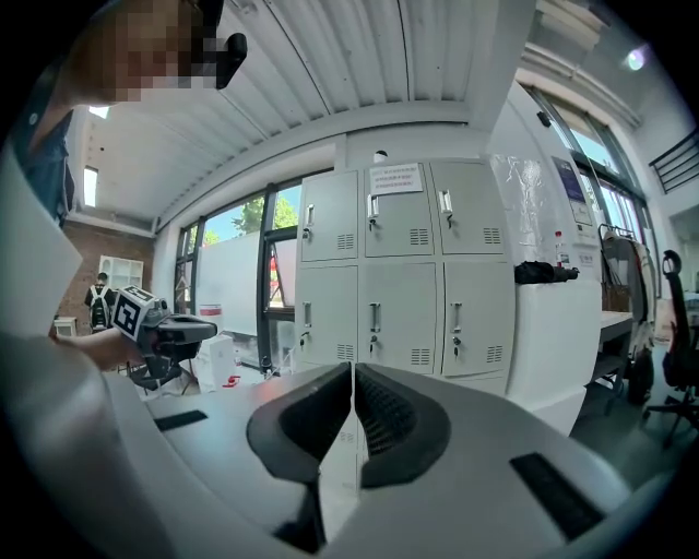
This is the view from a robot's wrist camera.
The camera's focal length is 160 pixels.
closer to camera: pixel <280, 229> or pixel <397, 354>? Format: JSON -> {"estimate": "pixel <397, 354>"}
Figure out whether the locker doors at pixel <404, 285> or pixel <455, 146> is nearer the camera. Format: JSON -> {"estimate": "locker doors at pixel <404, 285>"}
Would you say pixel <399, 159> is behind pixel <243, 316>, depth-wise, from the camera's view? Format: JSON -> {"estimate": false}
Can you measure pixel <280, 229> to pixel <243, 316>, in cm? Format: JSON -> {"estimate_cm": 119.3}
Tell me the distance from the viewpoint to pixel <379, 171>. Report lengths in cm. Format: JSON -> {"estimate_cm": 67.2}
